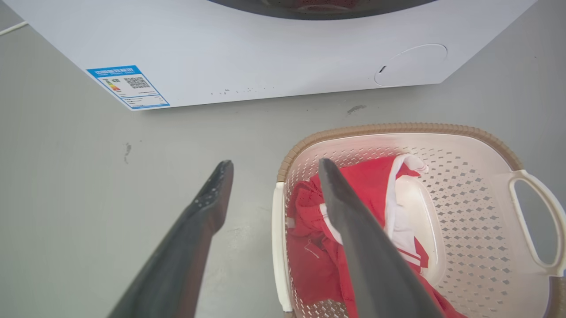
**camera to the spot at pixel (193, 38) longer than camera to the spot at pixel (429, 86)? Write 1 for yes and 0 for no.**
0

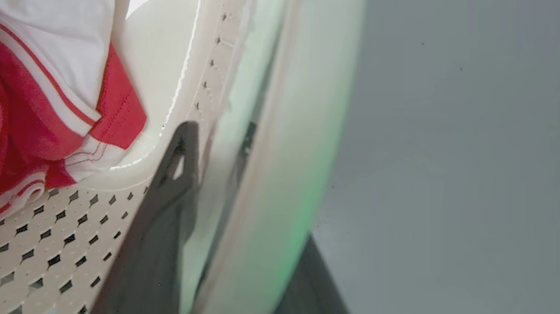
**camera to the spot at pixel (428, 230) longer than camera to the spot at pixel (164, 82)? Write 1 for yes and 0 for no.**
1

